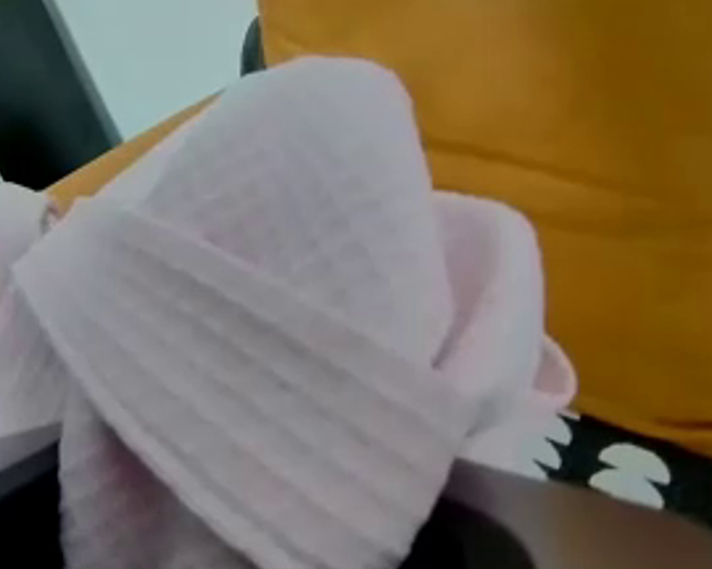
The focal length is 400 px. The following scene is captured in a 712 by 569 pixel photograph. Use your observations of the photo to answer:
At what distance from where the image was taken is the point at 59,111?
997mm

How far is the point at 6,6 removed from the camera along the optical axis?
0.738m

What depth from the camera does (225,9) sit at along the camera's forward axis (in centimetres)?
56.0

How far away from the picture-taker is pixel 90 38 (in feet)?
2.820

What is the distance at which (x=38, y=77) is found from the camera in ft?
2.957

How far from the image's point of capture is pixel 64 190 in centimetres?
34.2

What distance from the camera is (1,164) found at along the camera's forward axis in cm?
89.8
